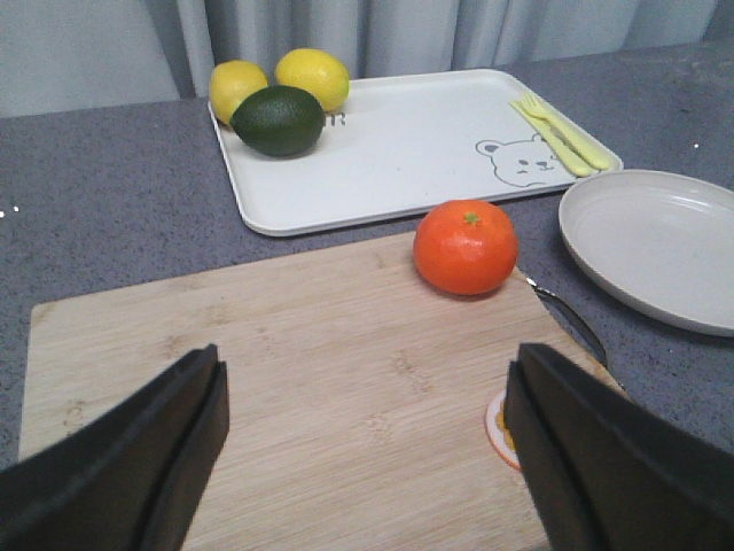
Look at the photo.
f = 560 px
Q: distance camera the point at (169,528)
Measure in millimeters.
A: Around 88 millimeters
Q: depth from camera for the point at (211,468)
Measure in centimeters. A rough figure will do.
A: Around 11 centimeters
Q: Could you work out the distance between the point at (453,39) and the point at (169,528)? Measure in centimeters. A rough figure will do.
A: Around 71 centimeters
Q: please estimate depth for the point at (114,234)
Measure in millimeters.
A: Around 444 millimeters
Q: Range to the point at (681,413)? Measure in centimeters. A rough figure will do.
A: Around 35 centimeters
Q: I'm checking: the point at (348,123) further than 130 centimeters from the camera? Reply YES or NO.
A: NO
